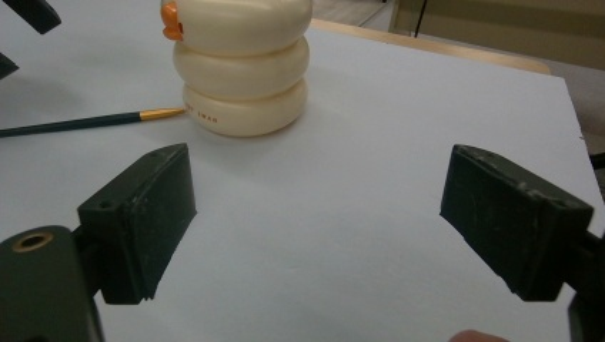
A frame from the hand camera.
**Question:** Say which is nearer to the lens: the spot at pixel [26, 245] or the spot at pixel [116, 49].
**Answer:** The spot at pixel [26, 245].

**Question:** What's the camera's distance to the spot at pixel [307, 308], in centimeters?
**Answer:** 14.4 centimetres.

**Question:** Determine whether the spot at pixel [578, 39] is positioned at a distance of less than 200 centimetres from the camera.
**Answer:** Yes.

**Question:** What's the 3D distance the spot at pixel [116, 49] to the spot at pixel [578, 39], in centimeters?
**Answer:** 155.3 centimetres.

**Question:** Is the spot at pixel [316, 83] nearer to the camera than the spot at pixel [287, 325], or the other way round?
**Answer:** The spot at pixel [287, 325].

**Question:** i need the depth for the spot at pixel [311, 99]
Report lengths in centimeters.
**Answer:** 28.9 centimetres.

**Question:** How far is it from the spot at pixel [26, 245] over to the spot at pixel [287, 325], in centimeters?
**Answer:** 10.6 centimetres.

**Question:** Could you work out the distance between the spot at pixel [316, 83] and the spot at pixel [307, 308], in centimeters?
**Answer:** 22.8 centimetres.

